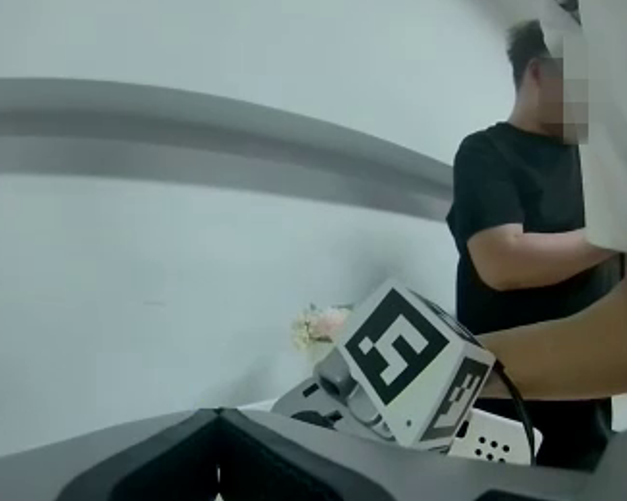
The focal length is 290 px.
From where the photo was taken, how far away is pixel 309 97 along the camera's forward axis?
670 millimetres

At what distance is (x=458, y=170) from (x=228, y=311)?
694 millimetres

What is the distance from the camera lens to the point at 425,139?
35.84 inches

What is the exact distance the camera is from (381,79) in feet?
2.684

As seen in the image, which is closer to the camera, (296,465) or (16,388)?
(296,465)

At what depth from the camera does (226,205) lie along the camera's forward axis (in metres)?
0.705

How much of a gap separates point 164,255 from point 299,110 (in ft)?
1.531

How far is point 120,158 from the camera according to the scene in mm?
558

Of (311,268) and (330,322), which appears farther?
(311,268)

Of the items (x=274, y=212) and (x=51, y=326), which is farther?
(x=274, y=212)

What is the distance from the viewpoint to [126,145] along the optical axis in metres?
0.565

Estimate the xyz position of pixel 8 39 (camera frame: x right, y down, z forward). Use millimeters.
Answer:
(-552, -446, 292)

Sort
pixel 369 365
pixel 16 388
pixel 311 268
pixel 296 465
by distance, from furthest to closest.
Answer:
pixel 311 268 → pixel 16 388 → pixel 369 365 → pixel 296 465

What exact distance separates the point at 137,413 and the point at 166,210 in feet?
1.703

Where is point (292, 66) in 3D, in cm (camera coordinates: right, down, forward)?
(-2.9, -44.4, 64.9)

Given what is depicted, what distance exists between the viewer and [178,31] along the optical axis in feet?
1.627

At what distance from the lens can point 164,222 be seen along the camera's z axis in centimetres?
61.7

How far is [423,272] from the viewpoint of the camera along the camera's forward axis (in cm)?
112.8

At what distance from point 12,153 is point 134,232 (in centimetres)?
35.7

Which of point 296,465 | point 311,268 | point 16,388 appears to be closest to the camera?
point 296,465

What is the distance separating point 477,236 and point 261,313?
1.832 ft

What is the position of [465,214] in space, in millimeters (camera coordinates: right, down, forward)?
(370, -85, 711)

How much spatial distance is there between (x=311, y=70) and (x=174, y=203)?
0.476m
